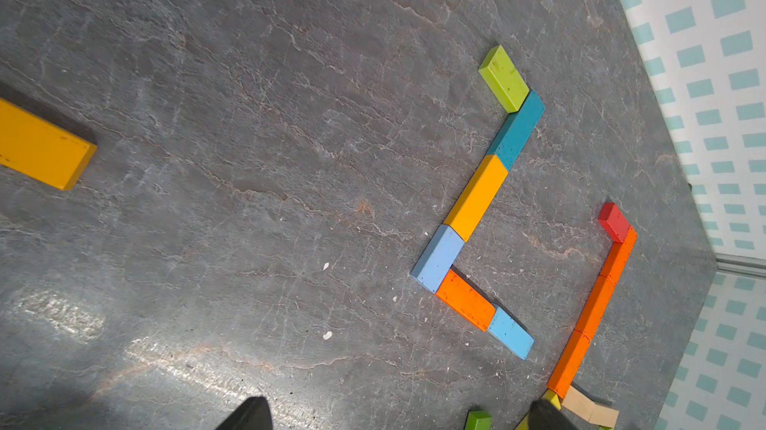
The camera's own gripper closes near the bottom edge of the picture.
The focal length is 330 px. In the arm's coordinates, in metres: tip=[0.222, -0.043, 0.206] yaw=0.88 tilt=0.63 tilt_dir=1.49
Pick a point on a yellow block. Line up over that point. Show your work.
Yellow block: pixel (468, 210)
Where the gripper would land: (270, 273)
Offset right in the picture ~ 0.194 m
Offset up in the picture ~ 0.041 m
Picture right, in the arm's axes = (cos(yaw), sin(yaw)) = (cos(0.88), sin(0.88)) = (0.637, 0.771)
Picture up, in the arm's axes = (-sin(yaw), cos(yaw)) = (-0.771, 0.637)
Move = offset right * picture right + offset up * picture up = 0.194 * (0.637, 0.771) + 0.041 * (-0.771, 0.637) = (0.092, 0.176) m
Goal = tip + move = (0.222, -0.043) + (0.092, 0.176) = (0.314, 0.133) m
Distance to move = sqrt(0.092**2 + 0.176**2) = 0.199 m
Lined up before the move (within 0.02 m)? 0.199 >= 0.02, so no
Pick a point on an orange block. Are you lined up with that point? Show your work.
Orange block: pixel (458, 295)
Where the gripper would land: (270, 273)
Offset right in the picture ~ 0.185 m
Offset up in the picture ~ -0.043 m
Picture right, in the arm's axes = (cos(yaw), sin(yaw)) = (cos(0.88), sin(0.88)) = (0.637, 0.771)
Picture up, in the arm's axes = (-sin(yaw), cos(yaw)) = (-0.771, 0.637)
Move = offset right * picture right + offset up * picture up = 0.185 * (0.637, 0.771) + (-0.043) * (-0.771, 0.637) = (0.151, 0.115) m
Goal = tip + move = (0.222, -0.043) + (0.151, 0.115) = (0.373, 0.072) m
Distance to move = sqrt(0.151**2 + 0.115**2) = 0.190 m
Lined up (within 0.02 m)? 0.190 >= 0.02, so no
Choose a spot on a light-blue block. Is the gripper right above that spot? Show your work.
Light-blue block: pixel (446, 244)
Where the gripper would land: (270, 273)
Offset right in the picture ~ 0.166 m
Offset up in the picture ~ 0.010 m
Picture right, in the arm's axes = (cos(yaw), sin(yaw)) = (cos(0.88), sin(0.88)) = (0.637, 0.771)
Picture up, in the arm's axes = (-sin(yaw), cos(yaw)) = (-0.771, 0.637)
Move = offset right * picture right + offset up * picture up = 0.166 * (0.637, 0.771) + 0.010 * (-0.771, 0.637) = (0.098, 0.134) m
Goal = tip + move = (0.222, -0.043) + (0.098, 0.134) = (0.320, 0.091) m
Distance to move = sqrt(0.098**2 + 0.134**2) = 0.166 m
Lined up (within 0.02 m)? 0.166 >= 0.02, so no
